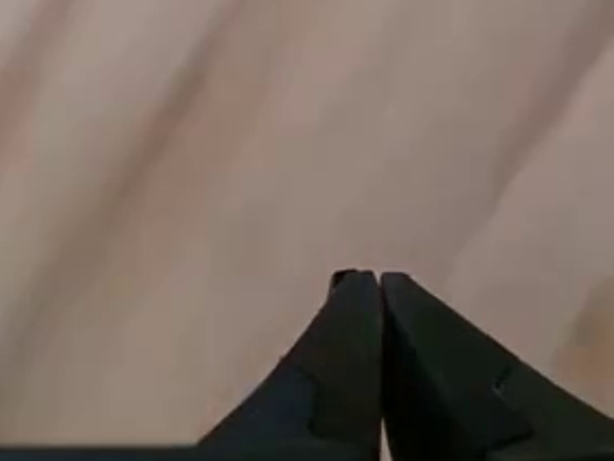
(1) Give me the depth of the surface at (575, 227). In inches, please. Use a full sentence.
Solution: Measured from the camera, the surface at (575, 227) is 10.0 in away.
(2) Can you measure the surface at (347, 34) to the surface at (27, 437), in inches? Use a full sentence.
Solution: A straight line from the surface at (347, 34) to the surface at (27, 437) would be 8.9 in long.
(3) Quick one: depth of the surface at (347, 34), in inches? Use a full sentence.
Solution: The distance from the camera to the surface at (347, 34) comes out to 11.3 in.
